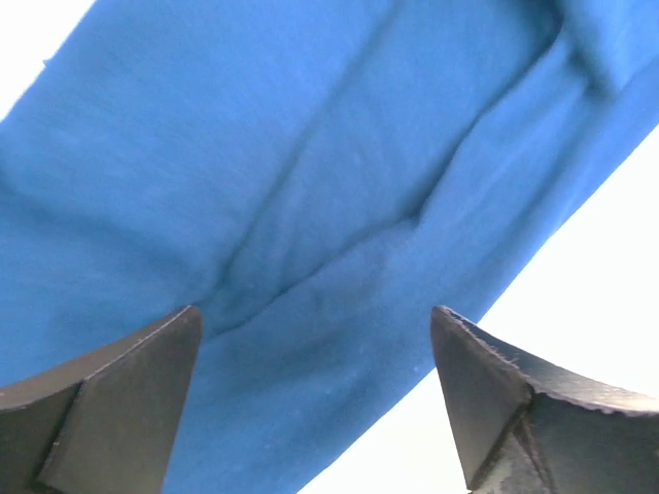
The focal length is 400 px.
Tell me how far into the scene point (307,293) sits, measured from the camera. -> 18.2 cm
Depth to point (466,155), please. -> 19.3 cm
Need depth of point (403,81) from the camera. -> 18.3 cm
